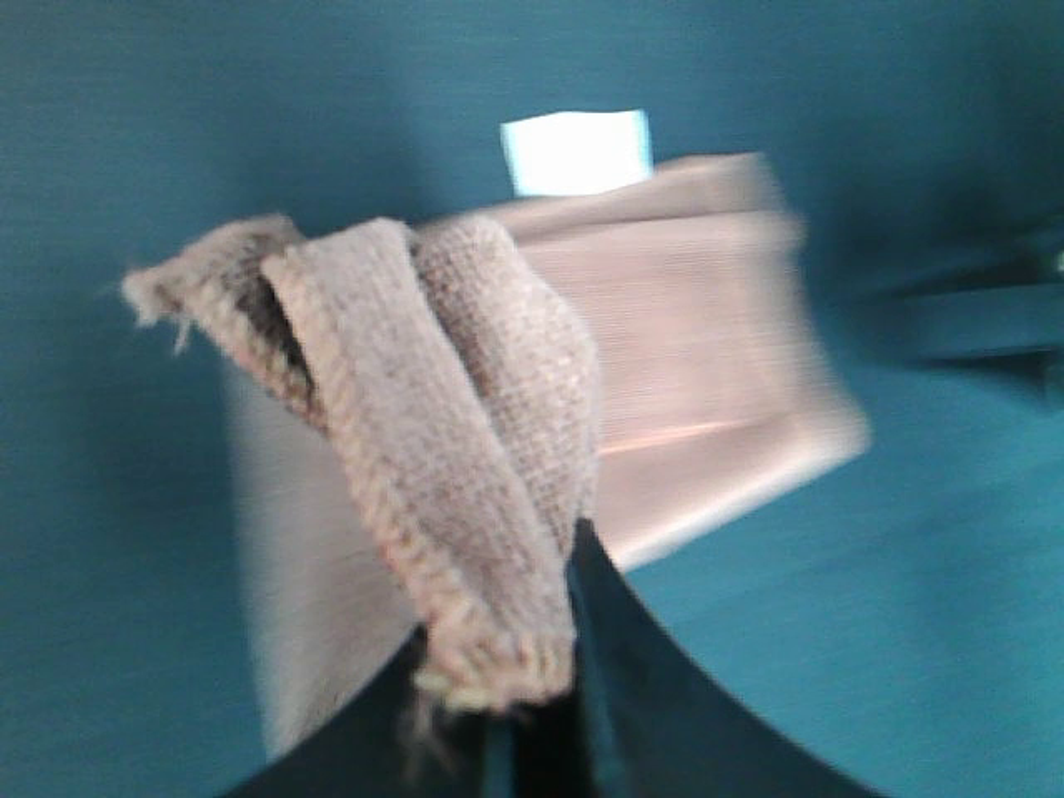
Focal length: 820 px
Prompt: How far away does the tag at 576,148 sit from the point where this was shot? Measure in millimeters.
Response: Around 295mm.

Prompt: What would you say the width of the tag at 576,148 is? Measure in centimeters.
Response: 3.0cm or so.

